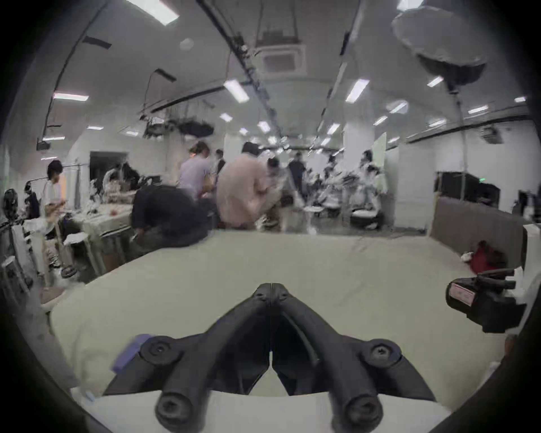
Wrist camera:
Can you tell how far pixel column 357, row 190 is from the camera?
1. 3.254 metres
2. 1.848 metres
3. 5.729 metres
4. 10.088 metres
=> 1. 3.254 metres
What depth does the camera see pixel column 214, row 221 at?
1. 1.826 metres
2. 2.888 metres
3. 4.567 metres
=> 1. 1.826 metres
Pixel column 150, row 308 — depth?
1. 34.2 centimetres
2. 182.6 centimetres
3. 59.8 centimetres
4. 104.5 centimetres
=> 1. 34.2 centimetres
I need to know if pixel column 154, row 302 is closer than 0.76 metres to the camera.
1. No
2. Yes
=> 2. Yes
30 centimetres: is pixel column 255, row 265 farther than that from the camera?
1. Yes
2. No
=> 1. Yes
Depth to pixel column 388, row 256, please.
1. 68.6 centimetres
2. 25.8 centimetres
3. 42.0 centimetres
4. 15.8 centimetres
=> 1. 68.6 centimetres
